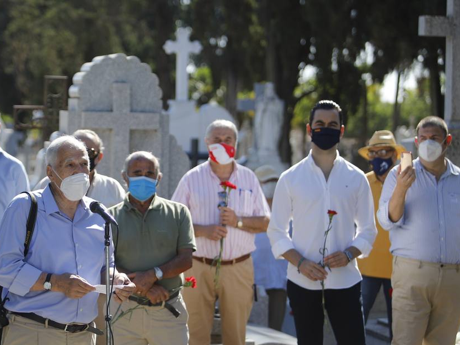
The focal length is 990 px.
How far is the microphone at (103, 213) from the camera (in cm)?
479.3
